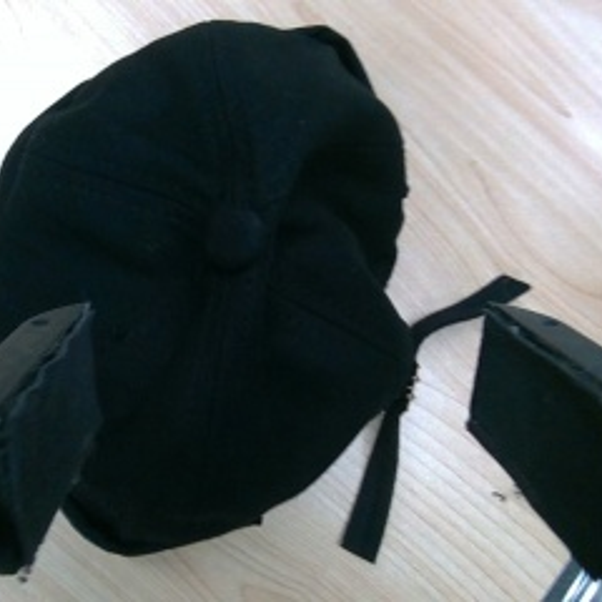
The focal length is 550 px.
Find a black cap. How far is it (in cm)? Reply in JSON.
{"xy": [194, 209], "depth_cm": 15.6}
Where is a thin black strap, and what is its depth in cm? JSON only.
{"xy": [367, 520], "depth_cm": 25.3}
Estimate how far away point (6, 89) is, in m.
0.24
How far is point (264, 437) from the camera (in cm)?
16.6
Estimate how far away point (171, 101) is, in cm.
16.0
